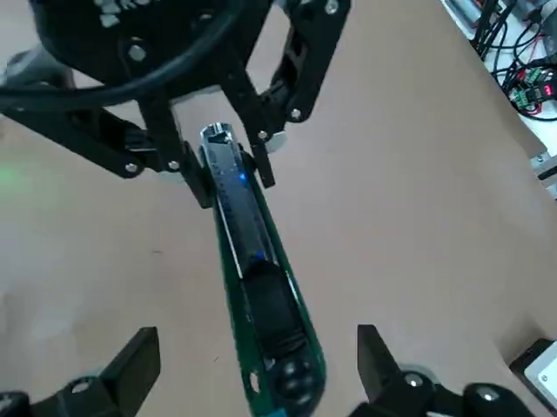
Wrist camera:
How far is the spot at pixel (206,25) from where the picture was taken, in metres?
Close to 0.125 m.
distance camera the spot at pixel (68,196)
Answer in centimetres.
About 63.4 cm from the camera.
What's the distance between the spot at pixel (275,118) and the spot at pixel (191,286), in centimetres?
It's about 46.3 cm.
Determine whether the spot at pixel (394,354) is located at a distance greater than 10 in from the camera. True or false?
True
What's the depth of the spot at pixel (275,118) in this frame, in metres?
I'd estimate 0.167 m.
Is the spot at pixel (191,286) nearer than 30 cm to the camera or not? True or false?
False
